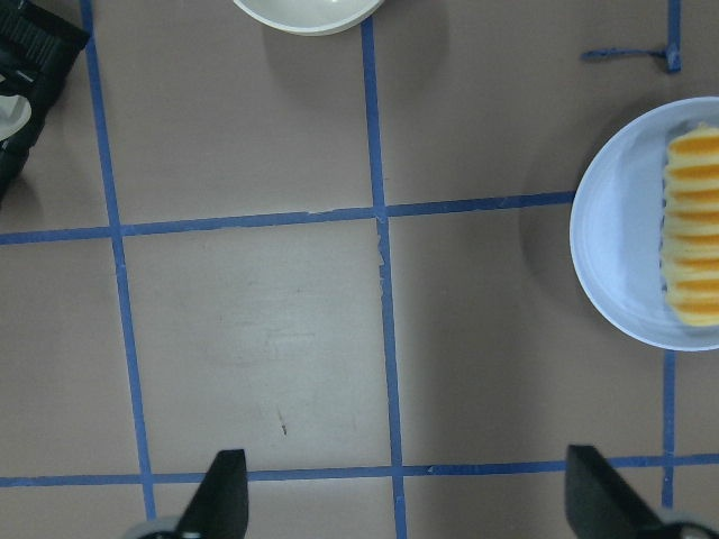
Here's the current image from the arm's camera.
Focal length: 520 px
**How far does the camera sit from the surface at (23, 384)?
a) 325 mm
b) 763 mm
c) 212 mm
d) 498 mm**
d)

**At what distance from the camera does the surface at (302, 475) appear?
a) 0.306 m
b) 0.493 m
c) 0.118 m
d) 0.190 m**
b)

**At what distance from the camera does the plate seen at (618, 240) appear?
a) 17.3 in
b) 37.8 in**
a)

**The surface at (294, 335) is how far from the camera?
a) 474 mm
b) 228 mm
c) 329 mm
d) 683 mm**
a)

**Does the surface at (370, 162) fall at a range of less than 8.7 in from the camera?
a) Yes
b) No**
b)

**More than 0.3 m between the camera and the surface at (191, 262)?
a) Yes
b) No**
a)

